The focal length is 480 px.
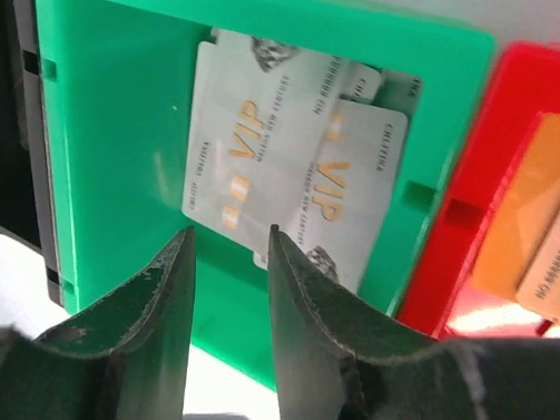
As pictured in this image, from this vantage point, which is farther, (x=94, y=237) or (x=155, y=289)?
(x=94, y=237)

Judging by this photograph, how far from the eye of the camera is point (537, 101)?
0.088 m

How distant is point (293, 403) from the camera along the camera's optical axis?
87 millimetres

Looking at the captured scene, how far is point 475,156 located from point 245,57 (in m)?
0.112

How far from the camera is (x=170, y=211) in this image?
0.731 ft

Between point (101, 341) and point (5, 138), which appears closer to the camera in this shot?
point (101, 341)

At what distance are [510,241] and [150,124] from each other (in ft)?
0.456

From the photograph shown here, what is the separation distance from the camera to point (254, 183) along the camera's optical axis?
20.7 centimetres

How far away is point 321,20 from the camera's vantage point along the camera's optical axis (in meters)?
0.097

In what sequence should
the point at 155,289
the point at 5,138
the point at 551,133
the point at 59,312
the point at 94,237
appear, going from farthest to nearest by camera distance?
the point at 59,312
the point at 5,138
the point at 94,237
the point at 551,133
the point at 155,289

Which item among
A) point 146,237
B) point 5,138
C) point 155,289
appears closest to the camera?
point 155,289

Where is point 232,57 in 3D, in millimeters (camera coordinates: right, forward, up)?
(-19, 186, 60)

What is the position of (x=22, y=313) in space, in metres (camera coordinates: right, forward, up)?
(-0.216, 0.387, -0.087)

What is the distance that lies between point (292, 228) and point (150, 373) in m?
0.144

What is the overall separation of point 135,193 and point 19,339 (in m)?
0.164

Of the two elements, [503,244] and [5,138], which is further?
[5,138]

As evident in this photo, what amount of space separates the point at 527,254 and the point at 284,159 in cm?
9.4

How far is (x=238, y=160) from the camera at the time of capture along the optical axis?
20.6cm

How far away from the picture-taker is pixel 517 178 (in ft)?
0.550

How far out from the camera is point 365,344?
71 millimetres

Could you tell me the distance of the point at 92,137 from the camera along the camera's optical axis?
0.157 m

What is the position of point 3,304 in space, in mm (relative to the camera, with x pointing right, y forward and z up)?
(-240, 399, -83)

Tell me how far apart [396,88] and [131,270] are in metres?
0.134
